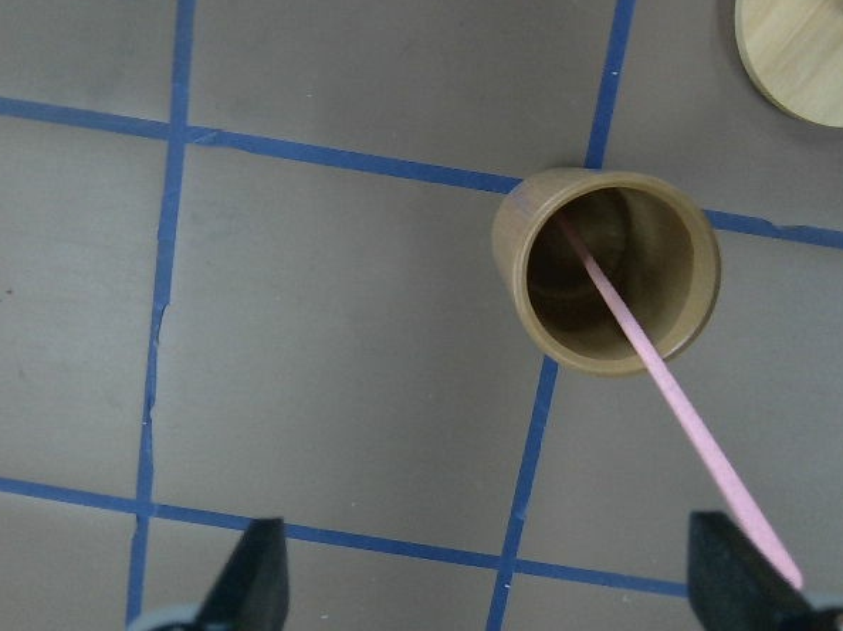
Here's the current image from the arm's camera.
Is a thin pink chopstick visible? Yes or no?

yes

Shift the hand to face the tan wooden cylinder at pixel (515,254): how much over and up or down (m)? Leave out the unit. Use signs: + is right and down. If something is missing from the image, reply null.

[0.020, -0.060]

